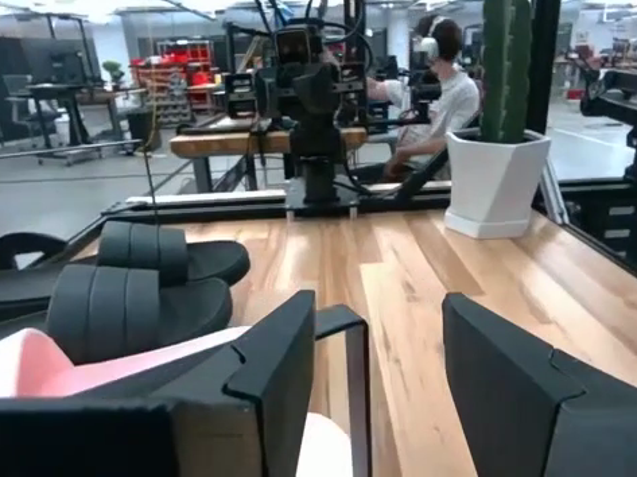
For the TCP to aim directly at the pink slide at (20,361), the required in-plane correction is 179 mm left and 81 mm down.
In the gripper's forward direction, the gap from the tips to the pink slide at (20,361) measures 92 mm.
